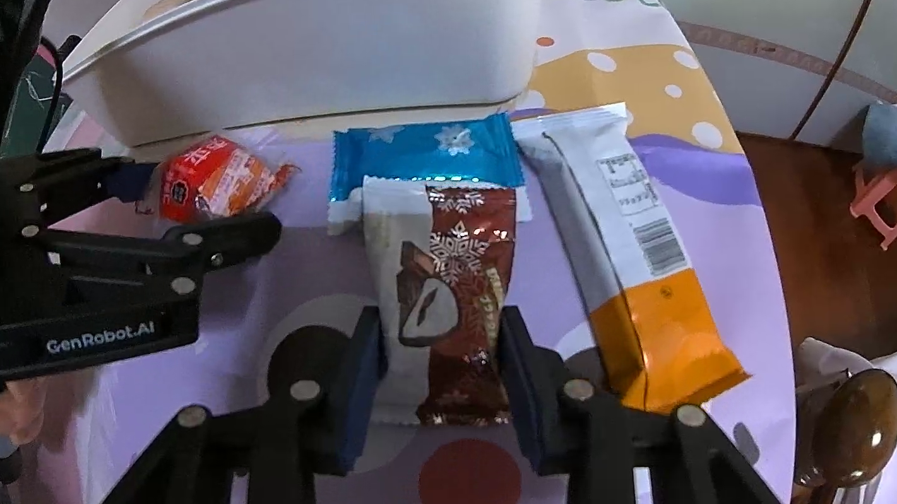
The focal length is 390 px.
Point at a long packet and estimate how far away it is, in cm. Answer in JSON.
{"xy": [664, 353], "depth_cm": 9.6}
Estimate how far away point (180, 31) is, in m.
0.131
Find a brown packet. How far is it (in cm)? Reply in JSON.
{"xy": [439, 248], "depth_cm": 12.2}
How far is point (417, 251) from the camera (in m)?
0.121
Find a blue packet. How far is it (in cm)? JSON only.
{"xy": [475, 154], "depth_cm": 14.5}
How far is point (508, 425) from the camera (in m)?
0.110
